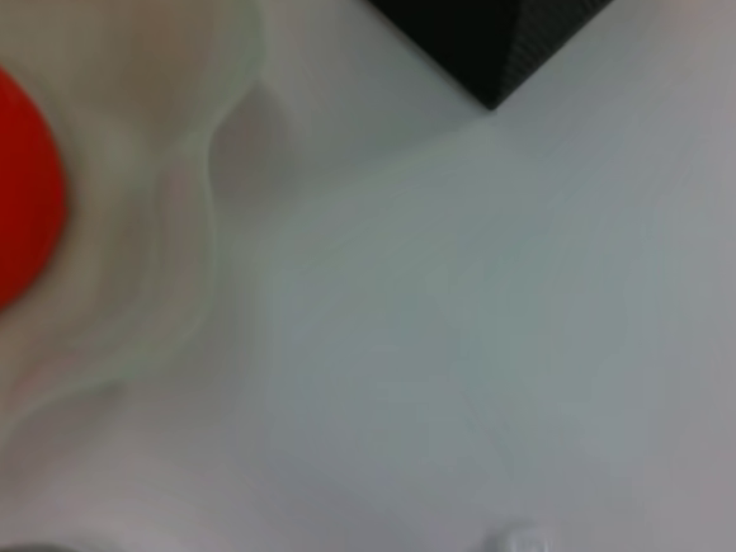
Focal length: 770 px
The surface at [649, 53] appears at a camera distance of 249 mm.
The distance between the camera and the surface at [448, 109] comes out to 247 mm.
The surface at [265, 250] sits 237 mm from the camera.
